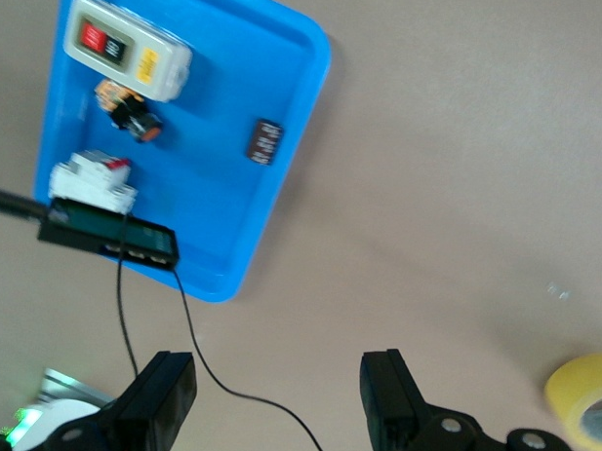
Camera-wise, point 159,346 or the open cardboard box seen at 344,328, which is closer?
Open cardboard box not visible

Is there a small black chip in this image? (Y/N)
Y

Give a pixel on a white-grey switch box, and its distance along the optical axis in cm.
127,48, 34.6 centimeters

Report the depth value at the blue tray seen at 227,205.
Around 44.5 centimeters

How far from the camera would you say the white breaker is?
Around 41.8 centimeters

